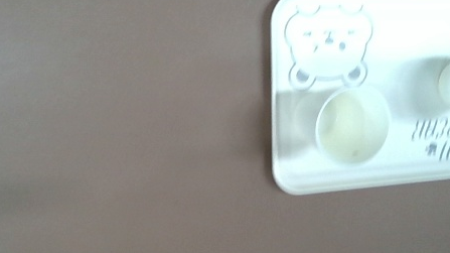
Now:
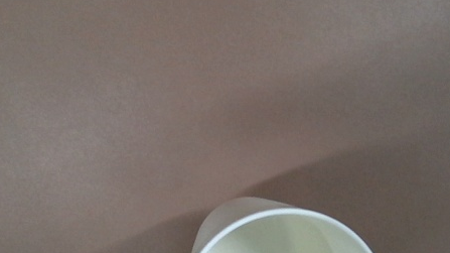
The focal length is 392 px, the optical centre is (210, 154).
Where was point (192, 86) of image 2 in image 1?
[12, 172]
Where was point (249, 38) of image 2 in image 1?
[55, 154]
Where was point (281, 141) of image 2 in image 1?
[61, 217]
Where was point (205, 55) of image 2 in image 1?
[25, 157]
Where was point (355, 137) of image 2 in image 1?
[107, 225]
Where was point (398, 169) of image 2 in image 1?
[128, 248]
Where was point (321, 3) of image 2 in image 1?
[105, 145]
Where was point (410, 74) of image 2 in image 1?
[149, 198]
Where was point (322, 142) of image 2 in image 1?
[86, 223]
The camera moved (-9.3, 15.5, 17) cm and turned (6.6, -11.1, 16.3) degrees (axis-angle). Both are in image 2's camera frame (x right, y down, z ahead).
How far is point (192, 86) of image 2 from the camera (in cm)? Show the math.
In image 1: (12, 172)
Lens distortion: small
Without the rotation = (12, 172) rotated by (-6.6, 11.1, -16.3) degrees = (114, 256)
Disparity in y = 256 - 86 = 170 px
Pixels from centre = 256 - 154 = 102 px
Depth = (focal length * move down - pixels from centre * move ahead) / disparity = (392 * 15.5 - 102 * 17) / 170 = (6076 - 1734) / 170 = 4342 / 170 = 25.5 cm
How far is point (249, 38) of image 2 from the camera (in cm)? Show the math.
In image 1: (55, 154)
Lens distortion: small
Without the rotation = (55, 154) rotated by (-6.6, 11.1, -16.3) degrees = (147, 229)
Disparity in y = 229 - 38 = 191 px
Pixels from centre = 229 - 154 = 75 px
Depth = (focal length * move down - pixels from centre * move ahead) / disparity = (392 * 15.5 - 75 * 17) / 191 = (6076 - 1275) / 191 = 4801 / 191 = 25.1 cm
